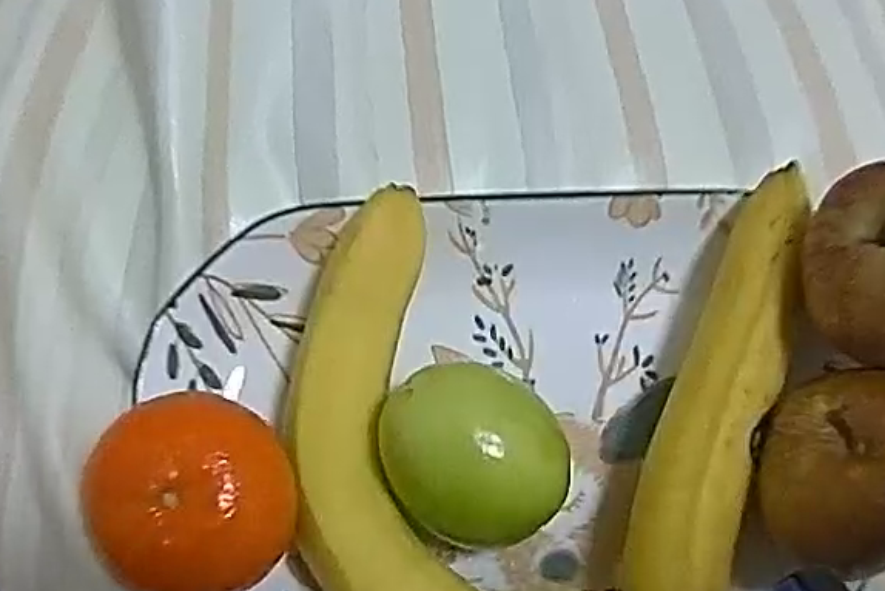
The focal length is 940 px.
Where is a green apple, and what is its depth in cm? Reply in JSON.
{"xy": [469, 440], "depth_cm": 27.2}
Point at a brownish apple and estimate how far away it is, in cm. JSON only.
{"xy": [854, 468], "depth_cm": 24.4}
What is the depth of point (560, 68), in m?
0.366
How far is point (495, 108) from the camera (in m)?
0.358
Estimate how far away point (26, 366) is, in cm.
32.4
